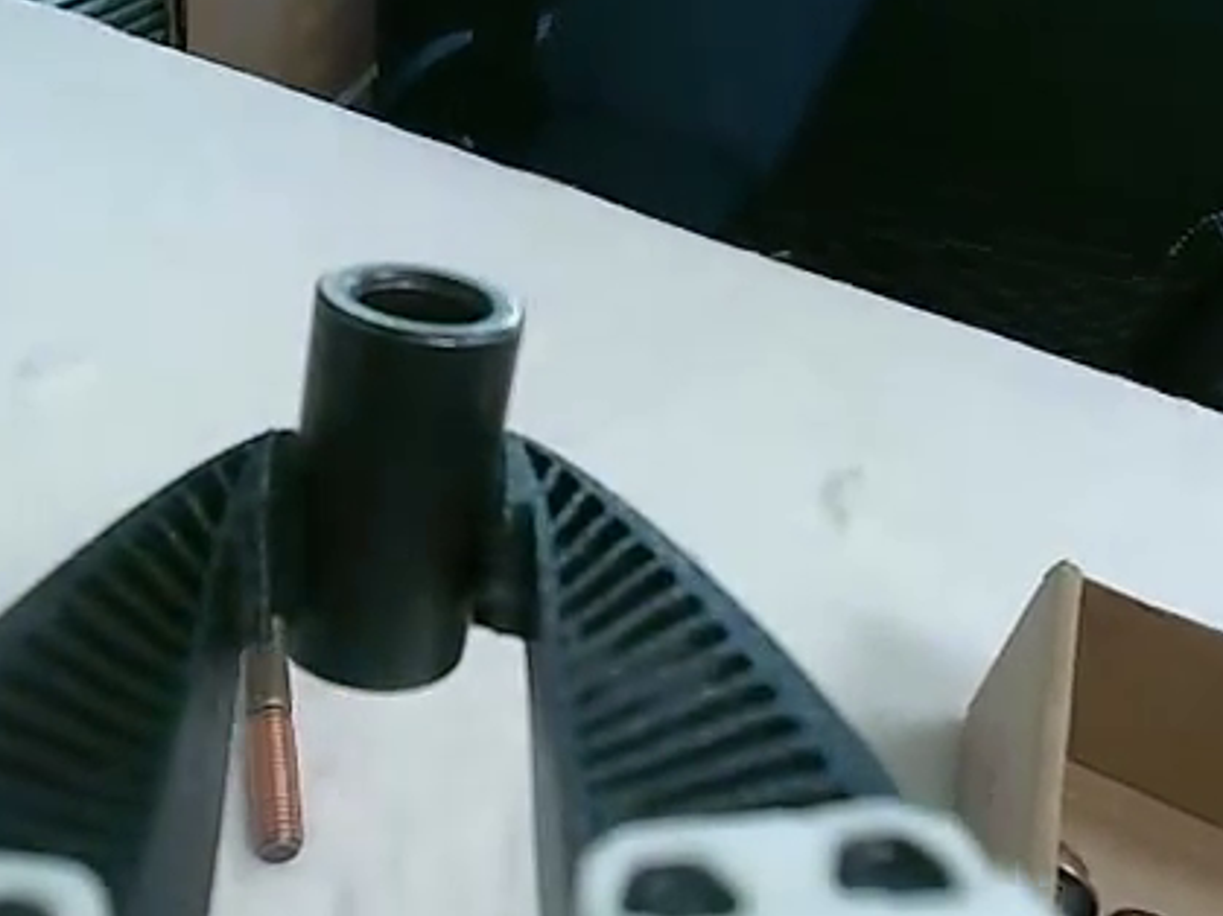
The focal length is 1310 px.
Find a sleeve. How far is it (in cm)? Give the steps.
Pixel: (410, 371)
Edge pixels: (370, 691), (410, 267)
Span in pixels = sqrt((410 - 370)^2 + (691 - 267)^2) = 426 px
Real span ≈ 4.0 cm
Distance from the camera = focal length * real span / span in pixels = 1310 * 4.0 / 426 = 12.3 cm
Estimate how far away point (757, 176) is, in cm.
53.0
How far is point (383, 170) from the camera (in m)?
0.523
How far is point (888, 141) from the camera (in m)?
0.585
